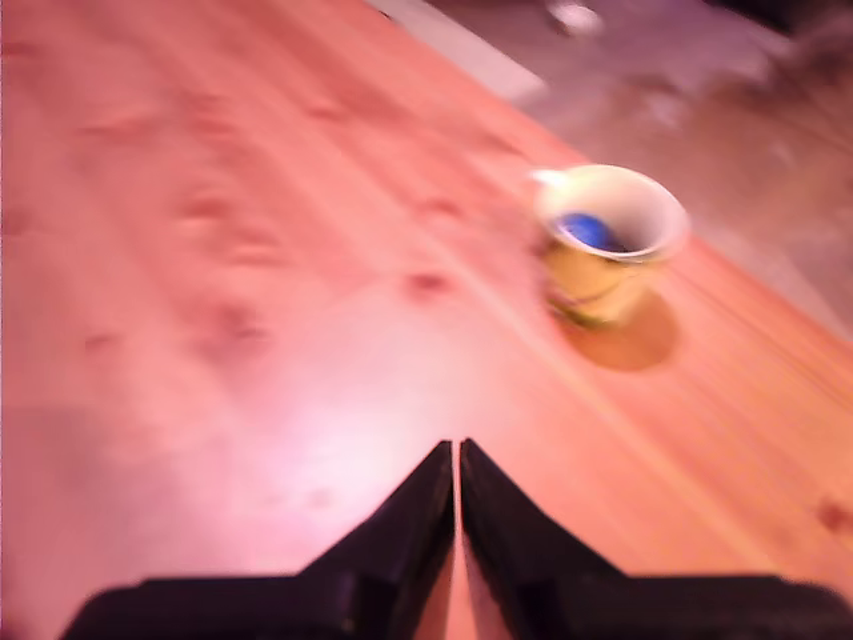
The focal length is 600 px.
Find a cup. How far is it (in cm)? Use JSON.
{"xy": [596, 287], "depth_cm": 37.0}
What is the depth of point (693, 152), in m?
1.689
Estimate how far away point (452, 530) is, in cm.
11.3
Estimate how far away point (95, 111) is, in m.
0.540
